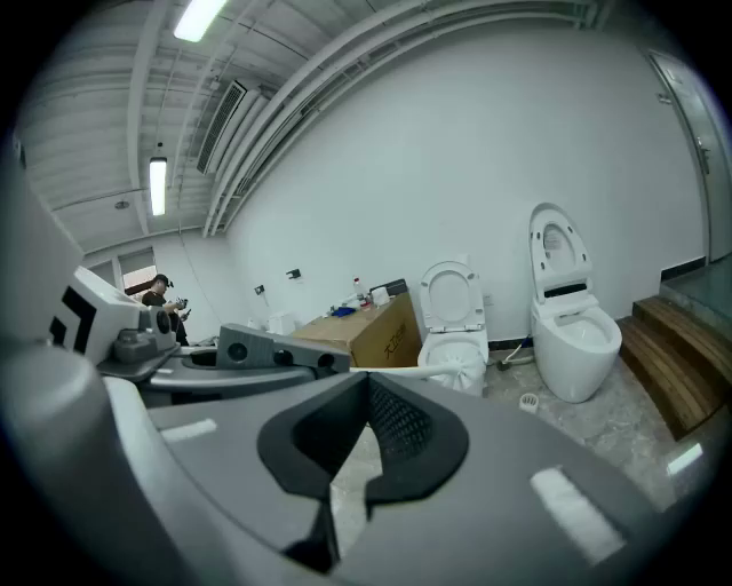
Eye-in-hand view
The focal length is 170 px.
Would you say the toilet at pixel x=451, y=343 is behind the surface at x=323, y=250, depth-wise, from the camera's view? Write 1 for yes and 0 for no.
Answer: 0
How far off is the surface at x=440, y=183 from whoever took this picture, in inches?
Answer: Roughly 40.1 inches
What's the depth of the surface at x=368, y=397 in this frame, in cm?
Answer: Roughly 9.9 centimetres
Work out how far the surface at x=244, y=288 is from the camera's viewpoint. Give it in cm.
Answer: Roughly 314.7 centimetres
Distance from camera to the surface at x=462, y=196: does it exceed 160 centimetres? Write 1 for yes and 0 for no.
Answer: 0
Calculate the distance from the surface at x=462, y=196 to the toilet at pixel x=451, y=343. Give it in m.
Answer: Roughly 0.953 metres
